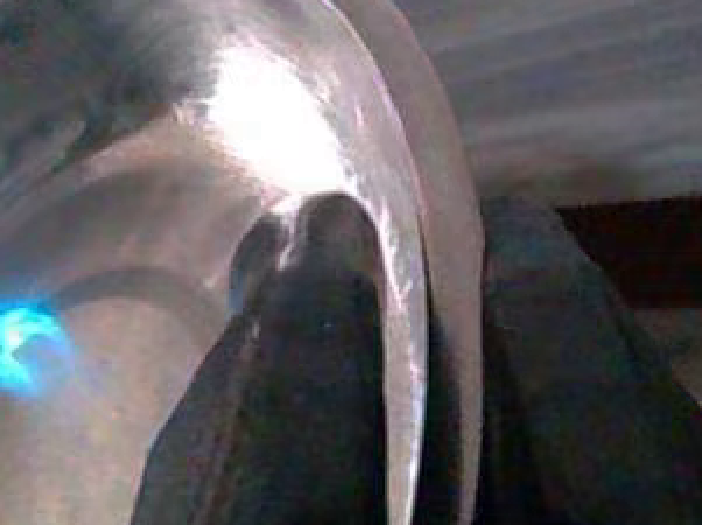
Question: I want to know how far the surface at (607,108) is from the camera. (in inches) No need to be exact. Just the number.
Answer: 12

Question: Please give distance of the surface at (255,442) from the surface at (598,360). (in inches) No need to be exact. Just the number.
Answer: 1

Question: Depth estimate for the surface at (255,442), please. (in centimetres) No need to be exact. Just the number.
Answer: 6

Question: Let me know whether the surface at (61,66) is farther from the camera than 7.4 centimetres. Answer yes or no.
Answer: yes

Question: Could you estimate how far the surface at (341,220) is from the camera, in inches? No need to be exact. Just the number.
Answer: 3

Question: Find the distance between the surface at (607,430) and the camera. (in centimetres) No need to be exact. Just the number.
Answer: 6

